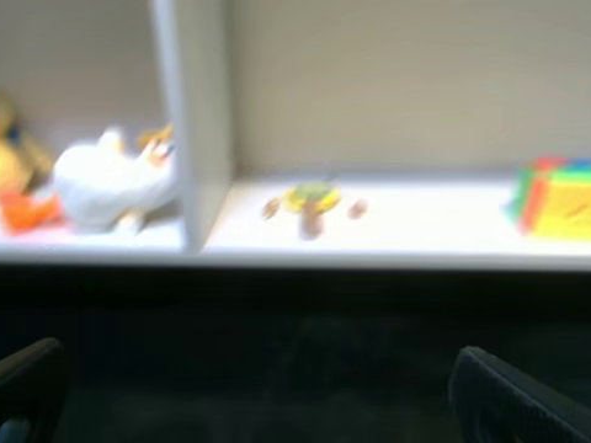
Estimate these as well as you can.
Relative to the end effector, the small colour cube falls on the right.
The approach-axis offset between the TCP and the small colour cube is 8 inches.
